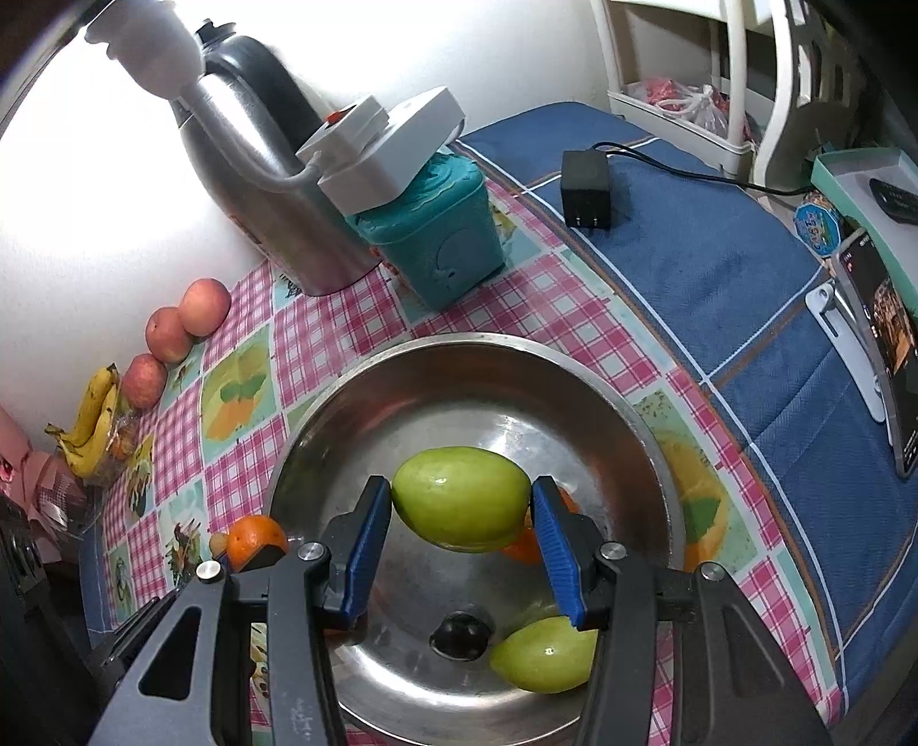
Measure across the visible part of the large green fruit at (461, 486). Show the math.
Actual size ≈ 3.7 cm
Edges: (447, 548), (470, 447)
Size in pixels = √((470 − 447)² + (548 − 447)²) = 104 px
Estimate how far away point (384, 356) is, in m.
0.207
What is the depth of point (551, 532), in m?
0.088
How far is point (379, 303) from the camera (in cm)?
27.9
